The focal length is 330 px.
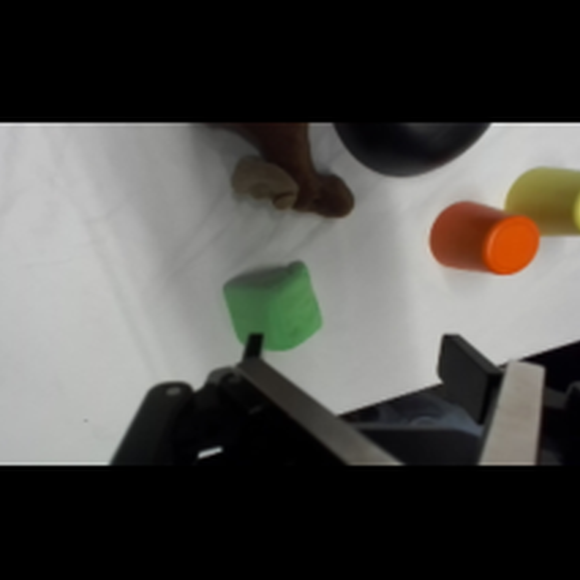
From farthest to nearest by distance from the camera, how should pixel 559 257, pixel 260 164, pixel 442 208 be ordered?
1. pixel 559 257
2. pixel 442 208
3. pixel 260 164

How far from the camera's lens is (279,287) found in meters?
0.335

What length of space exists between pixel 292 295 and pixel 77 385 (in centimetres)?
27.6

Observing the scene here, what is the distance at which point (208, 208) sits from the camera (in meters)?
0.348

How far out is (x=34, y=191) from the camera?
1.057ft

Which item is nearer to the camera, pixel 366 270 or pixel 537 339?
pixel 366 270

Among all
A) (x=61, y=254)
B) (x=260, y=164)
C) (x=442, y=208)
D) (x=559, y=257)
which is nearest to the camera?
(x=260, y=164)

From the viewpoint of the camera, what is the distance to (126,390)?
1.284 feet

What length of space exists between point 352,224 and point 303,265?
7.2 cm

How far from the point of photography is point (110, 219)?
0.338m

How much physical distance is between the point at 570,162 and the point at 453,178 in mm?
144

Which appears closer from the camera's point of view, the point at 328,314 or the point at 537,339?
the point at 328,314

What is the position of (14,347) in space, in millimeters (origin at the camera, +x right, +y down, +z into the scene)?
(-304, 64, 360)

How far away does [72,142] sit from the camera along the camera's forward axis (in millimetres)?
315

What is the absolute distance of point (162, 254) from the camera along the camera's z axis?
35.4 centimetres

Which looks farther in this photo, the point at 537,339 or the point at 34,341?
the point at 537,339

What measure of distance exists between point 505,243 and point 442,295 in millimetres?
110

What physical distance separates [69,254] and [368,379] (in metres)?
0.379

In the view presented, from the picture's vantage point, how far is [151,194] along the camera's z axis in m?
0.337

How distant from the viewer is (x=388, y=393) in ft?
1.449

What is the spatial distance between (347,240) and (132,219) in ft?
0.761

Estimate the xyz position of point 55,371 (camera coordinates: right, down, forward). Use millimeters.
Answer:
(-269, 94, 373)

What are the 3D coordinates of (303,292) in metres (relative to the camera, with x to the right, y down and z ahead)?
(0.015, 0.003, 0.360)
